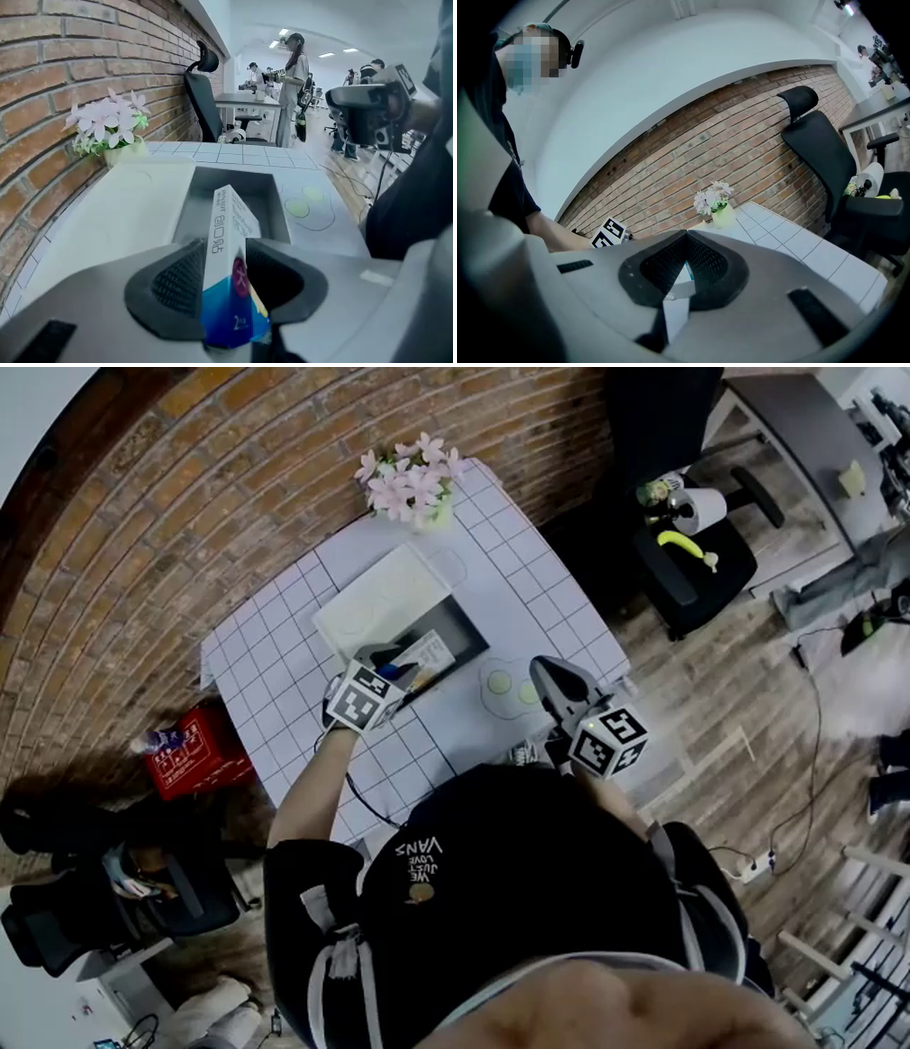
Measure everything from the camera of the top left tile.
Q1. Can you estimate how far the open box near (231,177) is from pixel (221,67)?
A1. Best guess: 100.5 inches.

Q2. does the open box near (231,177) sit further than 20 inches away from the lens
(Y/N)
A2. N

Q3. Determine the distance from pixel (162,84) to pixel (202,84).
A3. approx 13.5 inches

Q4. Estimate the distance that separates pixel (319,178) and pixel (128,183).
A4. 15.5 inches or so.

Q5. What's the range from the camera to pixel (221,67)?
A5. 74.0 inches from the camera.

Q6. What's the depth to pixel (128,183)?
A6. Estimated at 6.6 inches.

